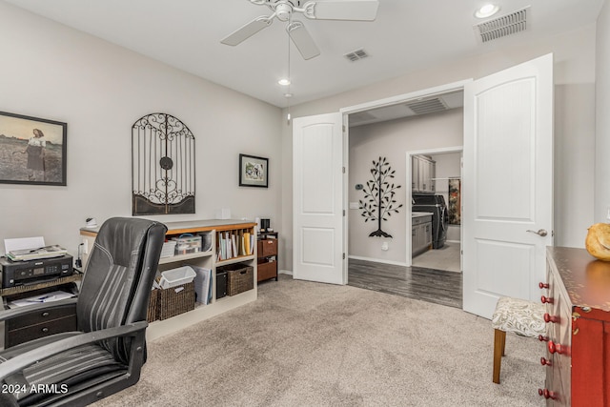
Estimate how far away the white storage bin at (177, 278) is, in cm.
274.8
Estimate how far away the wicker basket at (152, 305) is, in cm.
254.3
